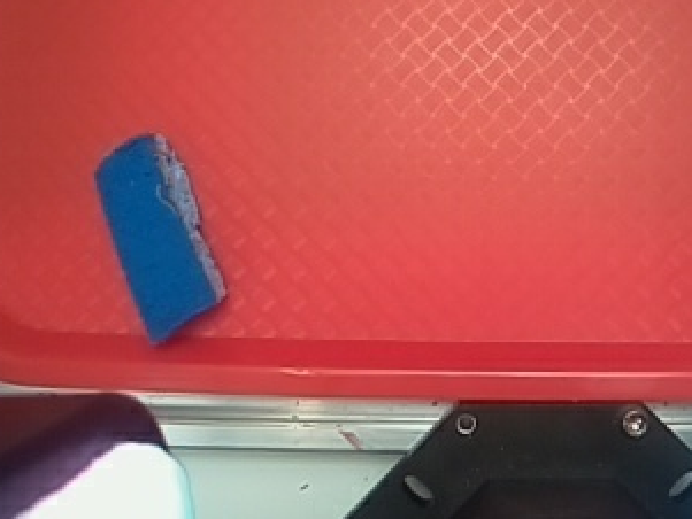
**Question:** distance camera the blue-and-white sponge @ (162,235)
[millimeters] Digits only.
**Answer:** 292

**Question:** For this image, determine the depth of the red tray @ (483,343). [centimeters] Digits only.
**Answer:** 29.2

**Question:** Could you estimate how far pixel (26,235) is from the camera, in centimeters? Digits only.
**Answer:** 31.3

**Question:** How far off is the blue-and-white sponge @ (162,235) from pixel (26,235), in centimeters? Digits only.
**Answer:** 6.2

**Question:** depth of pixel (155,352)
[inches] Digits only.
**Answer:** 11.9

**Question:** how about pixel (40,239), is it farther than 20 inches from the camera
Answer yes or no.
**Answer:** no

